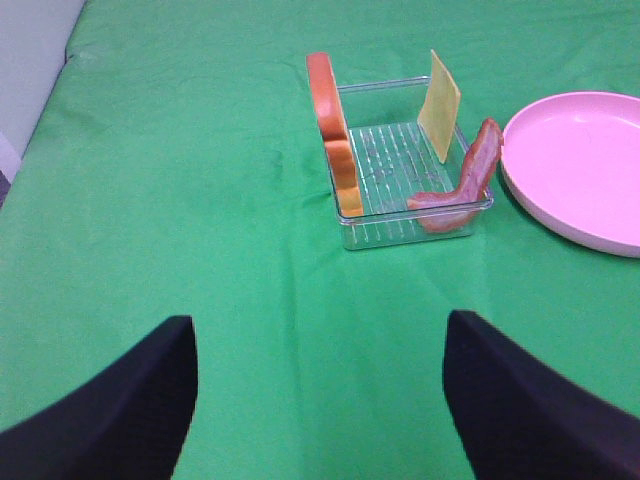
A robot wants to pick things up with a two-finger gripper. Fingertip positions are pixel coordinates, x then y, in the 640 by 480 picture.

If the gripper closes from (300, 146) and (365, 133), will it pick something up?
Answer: Yes

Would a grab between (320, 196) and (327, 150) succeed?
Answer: No

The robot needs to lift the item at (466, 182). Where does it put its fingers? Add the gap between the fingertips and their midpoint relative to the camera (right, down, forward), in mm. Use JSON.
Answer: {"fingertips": [[404, 184], [438, 248]], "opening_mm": 82, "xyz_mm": [95, -3, 457]}

